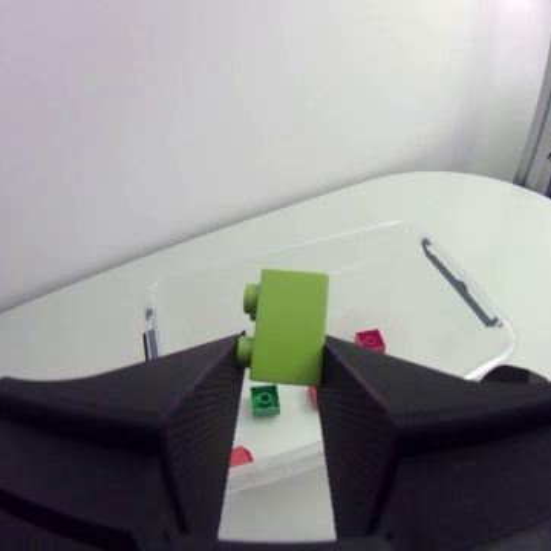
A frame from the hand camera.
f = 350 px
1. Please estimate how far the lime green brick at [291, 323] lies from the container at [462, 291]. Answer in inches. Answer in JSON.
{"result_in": 11}
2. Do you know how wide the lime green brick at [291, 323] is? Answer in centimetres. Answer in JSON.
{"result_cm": 2}
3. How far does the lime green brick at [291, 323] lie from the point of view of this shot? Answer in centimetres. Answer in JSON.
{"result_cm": 9}
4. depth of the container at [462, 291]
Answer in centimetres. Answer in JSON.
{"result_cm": 30}
